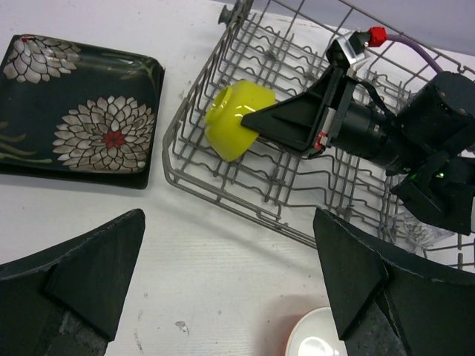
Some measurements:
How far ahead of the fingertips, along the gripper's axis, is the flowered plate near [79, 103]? About 261 mm
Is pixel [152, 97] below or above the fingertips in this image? Above
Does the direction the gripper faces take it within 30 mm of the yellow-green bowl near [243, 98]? No
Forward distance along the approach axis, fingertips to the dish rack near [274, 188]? About 203 mm
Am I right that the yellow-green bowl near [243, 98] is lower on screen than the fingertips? No
